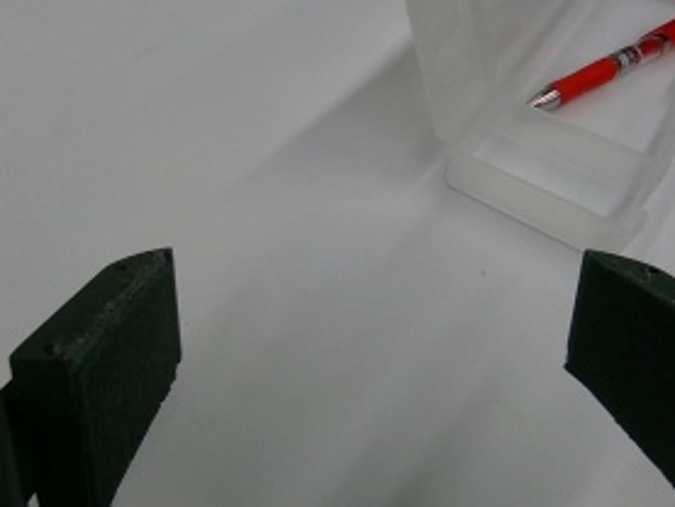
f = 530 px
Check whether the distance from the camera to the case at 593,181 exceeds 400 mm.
no

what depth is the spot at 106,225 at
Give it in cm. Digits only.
20.4

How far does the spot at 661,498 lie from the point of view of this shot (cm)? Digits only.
15.3

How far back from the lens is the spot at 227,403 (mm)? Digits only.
165

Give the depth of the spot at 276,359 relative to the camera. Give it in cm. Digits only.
17.4

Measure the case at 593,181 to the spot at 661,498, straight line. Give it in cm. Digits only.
12.4

